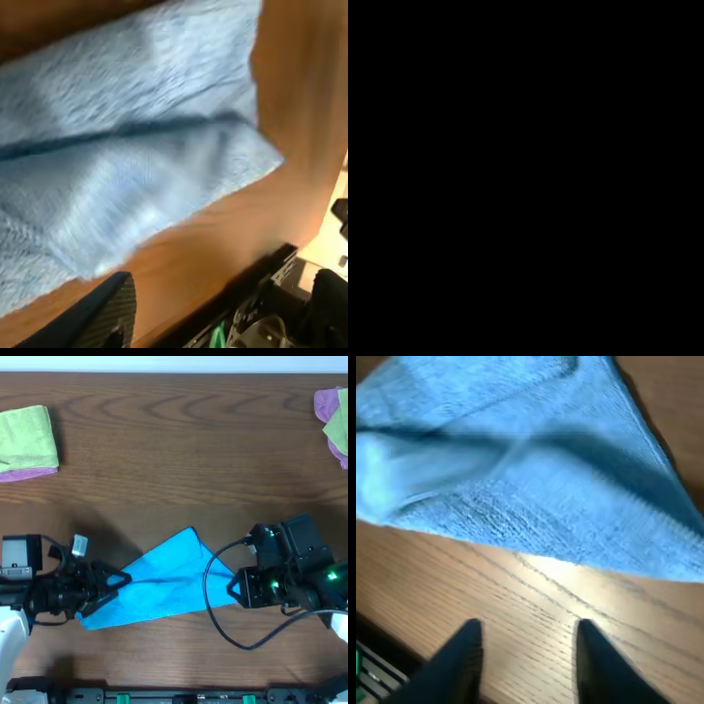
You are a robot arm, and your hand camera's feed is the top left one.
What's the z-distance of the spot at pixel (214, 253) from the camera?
0.352 m.
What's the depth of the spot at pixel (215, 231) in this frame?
0.338 m.
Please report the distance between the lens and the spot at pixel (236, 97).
0.256 m.
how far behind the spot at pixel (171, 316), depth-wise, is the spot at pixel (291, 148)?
0.137 m.
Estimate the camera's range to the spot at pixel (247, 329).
0.426 m.
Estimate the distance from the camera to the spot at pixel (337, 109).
0.632 m.
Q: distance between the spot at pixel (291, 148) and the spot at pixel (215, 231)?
0.204 m.
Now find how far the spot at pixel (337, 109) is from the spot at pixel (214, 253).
0.473 m.
